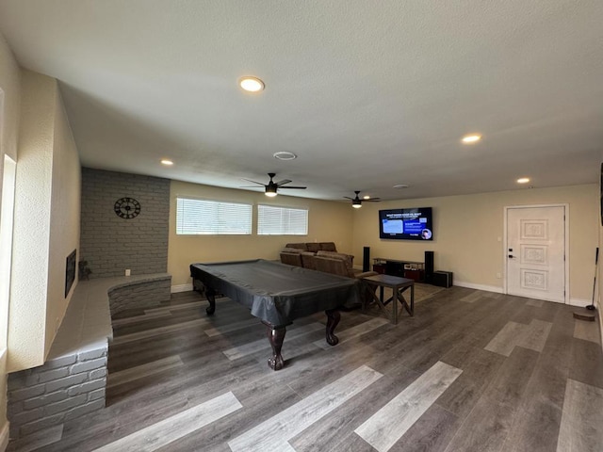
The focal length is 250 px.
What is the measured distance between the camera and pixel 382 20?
1.14m

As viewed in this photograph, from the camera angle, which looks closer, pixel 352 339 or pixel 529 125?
pixel 529 125

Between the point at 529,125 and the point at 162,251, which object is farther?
the point at 162,251

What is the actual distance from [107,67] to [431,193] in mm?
6428

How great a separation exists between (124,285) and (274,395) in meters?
3.44

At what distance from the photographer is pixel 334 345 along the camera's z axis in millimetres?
3045

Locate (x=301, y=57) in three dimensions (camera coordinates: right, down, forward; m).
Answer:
(0.00, -0.95, 1.40)

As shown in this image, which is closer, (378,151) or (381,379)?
(381,379)

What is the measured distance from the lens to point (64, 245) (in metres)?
2.44

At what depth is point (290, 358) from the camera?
9.01 feet

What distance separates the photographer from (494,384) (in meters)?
2.32

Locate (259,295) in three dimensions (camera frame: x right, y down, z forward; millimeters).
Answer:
(-430, 710, 2543)

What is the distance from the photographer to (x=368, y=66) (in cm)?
145

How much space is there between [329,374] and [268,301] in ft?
3.05

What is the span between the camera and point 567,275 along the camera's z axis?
498 cm

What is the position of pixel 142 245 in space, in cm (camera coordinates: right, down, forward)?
(-313, 38, 488)

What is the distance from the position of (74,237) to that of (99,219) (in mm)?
1154

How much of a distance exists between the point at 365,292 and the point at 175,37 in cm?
416

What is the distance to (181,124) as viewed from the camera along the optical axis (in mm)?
2359

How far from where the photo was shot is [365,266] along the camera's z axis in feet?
26.6

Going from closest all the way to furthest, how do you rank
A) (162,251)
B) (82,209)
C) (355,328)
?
(355,328) < (82,209) < (162,251)

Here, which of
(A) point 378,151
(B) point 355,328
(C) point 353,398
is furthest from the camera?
(B) point 355,328

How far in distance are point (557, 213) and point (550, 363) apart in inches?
153
